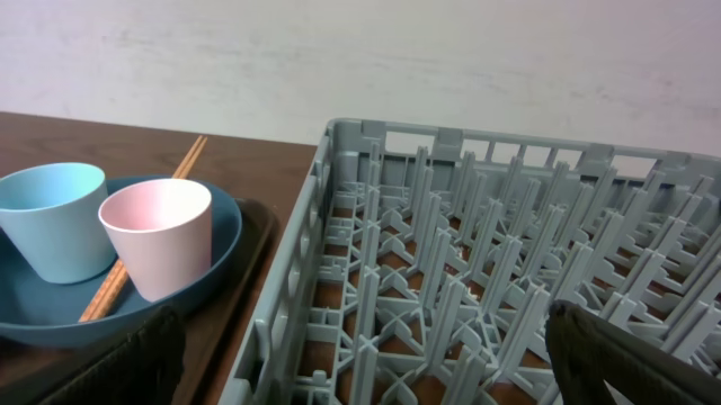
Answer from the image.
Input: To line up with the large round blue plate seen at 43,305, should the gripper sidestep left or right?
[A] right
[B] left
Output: B
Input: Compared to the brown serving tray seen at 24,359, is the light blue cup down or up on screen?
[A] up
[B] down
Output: A
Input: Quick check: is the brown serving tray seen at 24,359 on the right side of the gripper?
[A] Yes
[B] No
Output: B
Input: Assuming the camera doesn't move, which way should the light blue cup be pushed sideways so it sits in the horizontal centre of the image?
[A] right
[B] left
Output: A
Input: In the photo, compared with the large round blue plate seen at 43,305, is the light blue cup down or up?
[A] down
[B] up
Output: B
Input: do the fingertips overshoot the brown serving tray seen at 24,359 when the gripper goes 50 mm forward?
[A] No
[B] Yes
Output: A
